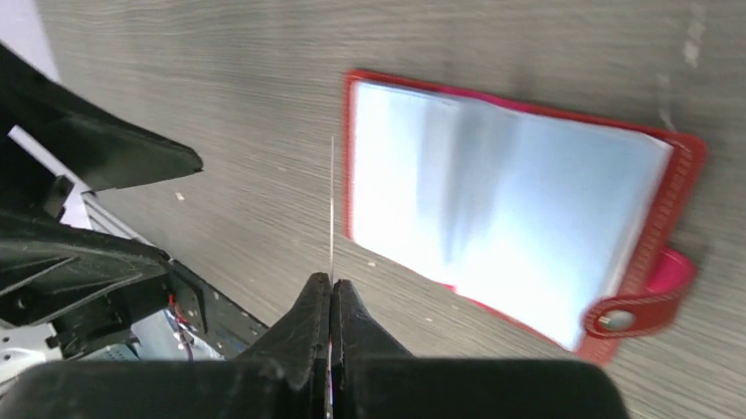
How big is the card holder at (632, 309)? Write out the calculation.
Actual span ≈ 16.2 cm
Edges: (345, 187), (684, 257)
Span in pixels = √((684 − 345)² + (257 − 187)²) = 346 px
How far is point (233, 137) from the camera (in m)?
0.342
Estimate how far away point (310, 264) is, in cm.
33.3
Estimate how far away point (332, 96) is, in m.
0.251
